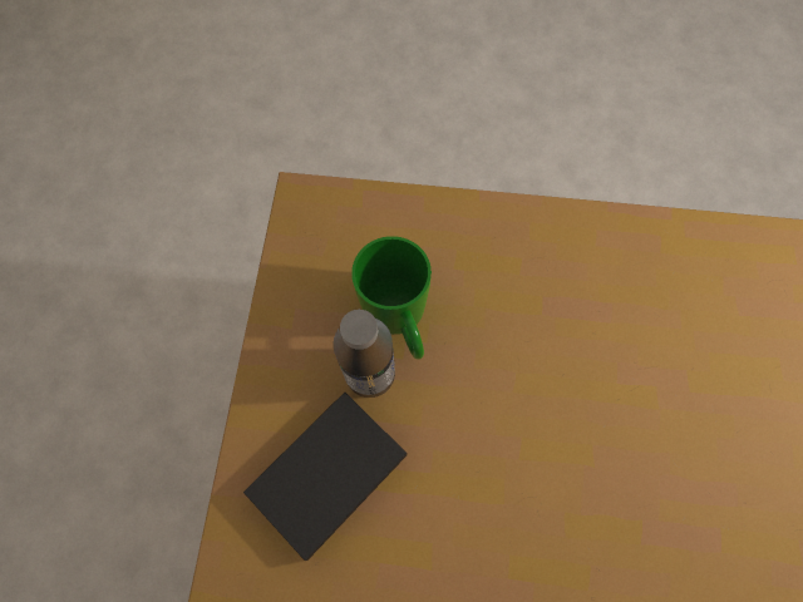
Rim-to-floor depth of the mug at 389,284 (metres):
0.085 m
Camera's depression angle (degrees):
69°
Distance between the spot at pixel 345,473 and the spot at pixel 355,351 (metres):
0.141 m
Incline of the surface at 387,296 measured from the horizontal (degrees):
0°
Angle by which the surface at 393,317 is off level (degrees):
88°
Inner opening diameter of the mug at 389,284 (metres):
0.068 m
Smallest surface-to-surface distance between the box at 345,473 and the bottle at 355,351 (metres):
0.007 m
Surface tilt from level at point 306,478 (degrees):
0°
